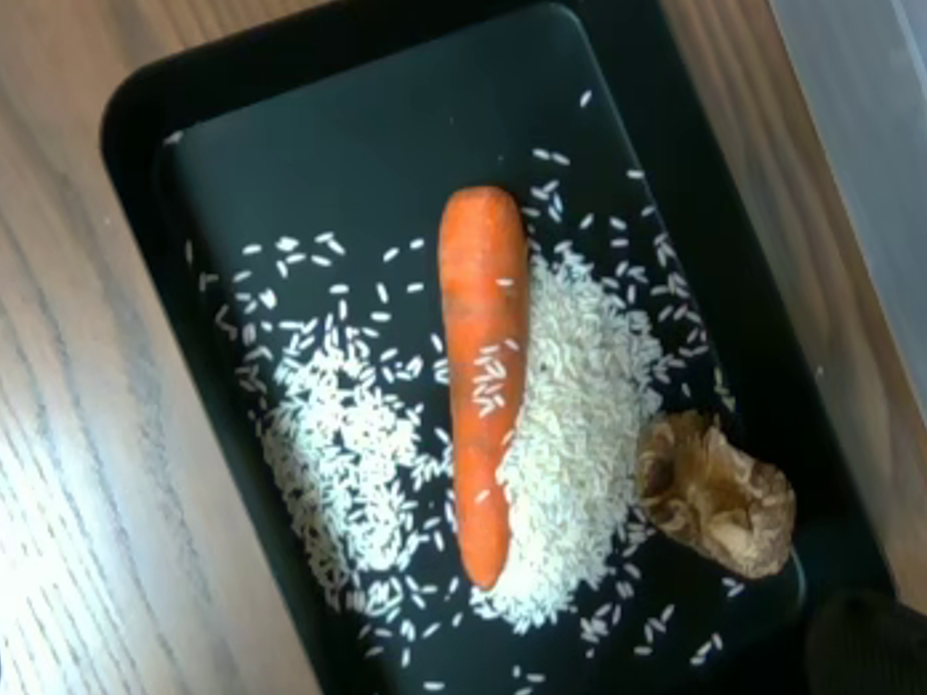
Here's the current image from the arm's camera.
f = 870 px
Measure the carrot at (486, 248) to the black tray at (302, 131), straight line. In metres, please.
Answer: 0.079
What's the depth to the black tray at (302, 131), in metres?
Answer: 0.308
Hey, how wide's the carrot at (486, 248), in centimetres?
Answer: 2.4
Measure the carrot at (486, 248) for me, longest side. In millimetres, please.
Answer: 137
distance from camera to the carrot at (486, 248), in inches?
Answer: 11.4
